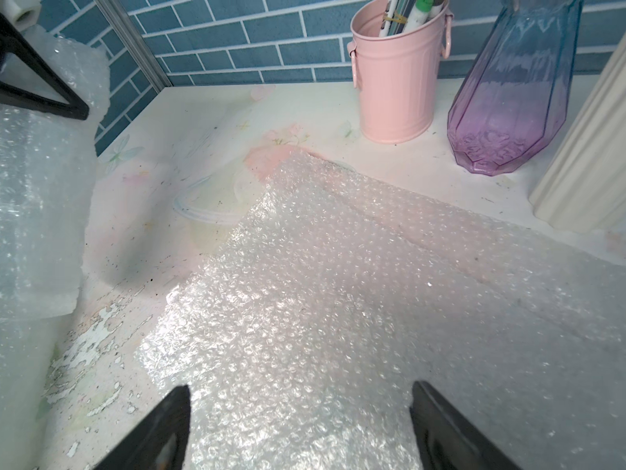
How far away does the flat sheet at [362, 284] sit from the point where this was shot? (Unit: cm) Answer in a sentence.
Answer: In camera coordinates, the flat sheet at [362, 284] has a depth of 25.6 centimetres.
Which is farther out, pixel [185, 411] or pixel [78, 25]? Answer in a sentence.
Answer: Measured from the camera, the farther of pixel [185, 411] and pixel [78, 25] is pixel [78, 25].
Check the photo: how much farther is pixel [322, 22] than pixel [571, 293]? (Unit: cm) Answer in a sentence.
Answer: Along the viewing axis, pixel [322, 22] lies beyond pixel [571, 293] by 21.8 centimetres.
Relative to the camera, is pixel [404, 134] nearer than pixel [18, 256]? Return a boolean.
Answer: false
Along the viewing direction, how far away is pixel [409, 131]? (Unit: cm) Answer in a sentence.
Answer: Seen from the camera, pixel [409, 131] lies at a depth of 34.1 centimetres.
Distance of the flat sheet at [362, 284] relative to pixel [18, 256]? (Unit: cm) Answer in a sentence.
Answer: A string stretched from pixel [18, 256] to the flat sheet at [362, 284] would measure 30.9 centimetres.
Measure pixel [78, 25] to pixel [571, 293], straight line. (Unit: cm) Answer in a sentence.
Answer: The vector from pixel [78, 25] to pixel [571, 293] has a length of 87.5 centimetres.
